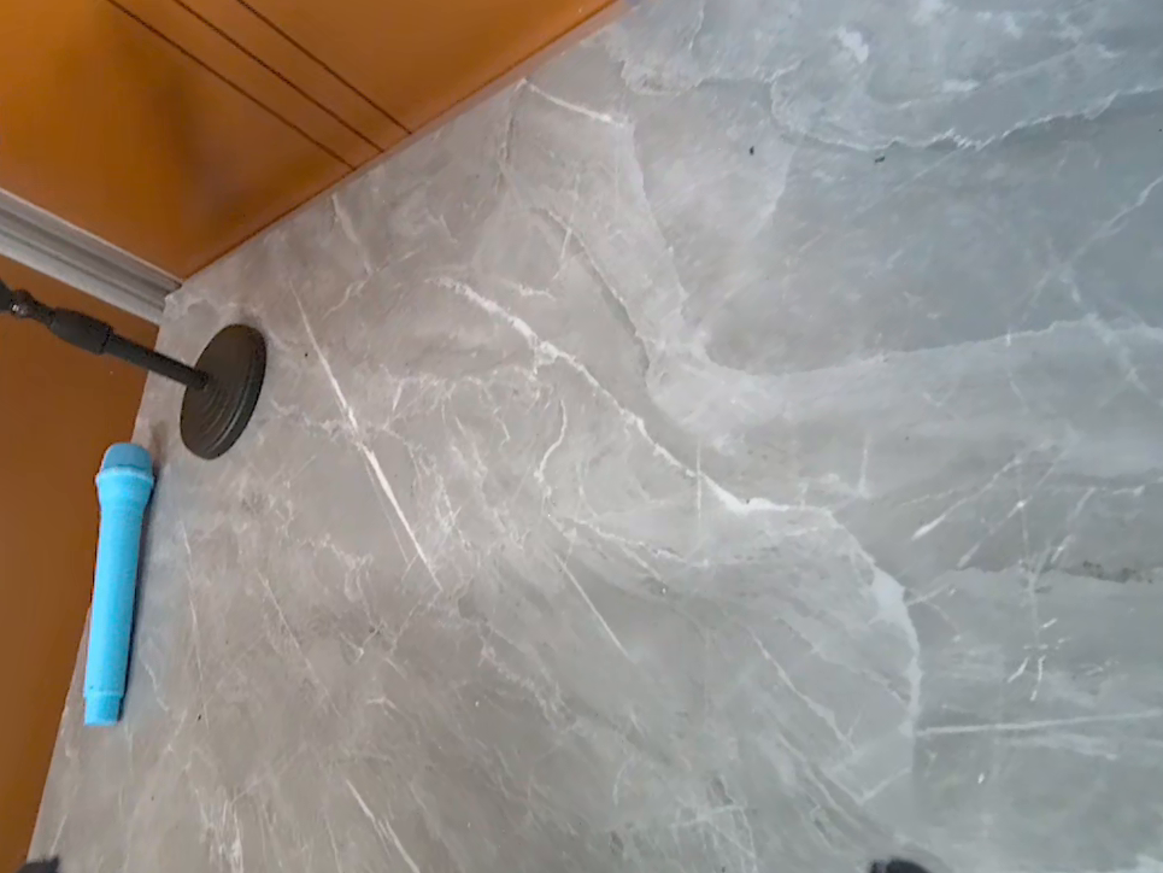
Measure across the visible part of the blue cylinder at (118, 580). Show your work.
Real size ≈ 23.0 cm
Edge pixels: (109, 722), (127, 444)
Size in the image = sqrt((127 - 109)^2 + (722 - 444)^2) = 279 px
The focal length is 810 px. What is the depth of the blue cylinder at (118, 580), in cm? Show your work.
Depth = focal length * real size / size in the image = 810 * 23.0 / 279 = 66.8 cm
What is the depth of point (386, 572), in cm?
49.3
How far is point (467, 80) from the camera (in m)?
0.610
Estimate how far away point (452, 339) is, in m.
0.518
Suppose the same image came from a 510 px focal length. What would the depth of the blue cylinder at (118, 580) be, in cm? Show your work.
Depth = focal length * real size / size in the image = 510 * 23.0 / 279 = 42.0 cm
